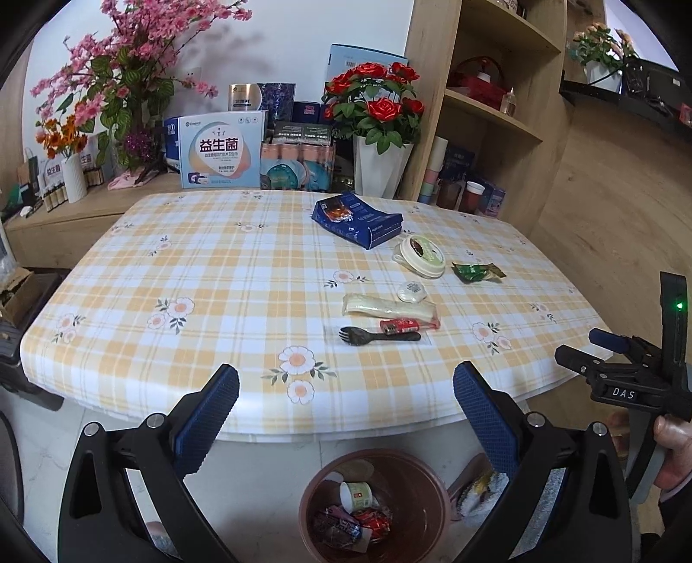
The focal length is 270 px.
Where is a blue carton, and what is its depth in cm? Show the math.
Position in the image: (356, 220)
Edges: (316, 202), (395, 237)
Size in pixels = sqrt((395 - 316)^2 + (237 - 202)^2) = 86 px
Real size: about 17.3 cm
Distance from the camera = focal length * real size / size in pixels = 270 * 17.3 / 86 = 54.3 cm
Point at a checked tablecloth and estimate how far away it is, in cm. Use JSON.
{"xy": [194, 268], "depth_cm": 36.6}
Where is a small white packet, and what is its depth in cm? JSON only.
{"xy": [412, 292], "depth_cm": 37.8}
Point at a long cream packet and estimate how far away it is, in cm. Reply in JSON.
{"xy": [386, 307], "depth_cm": 33.6}
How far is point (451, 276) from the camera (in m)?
0.458
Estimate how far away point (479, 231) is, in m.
0.674
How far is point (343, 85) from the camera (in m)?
0.532
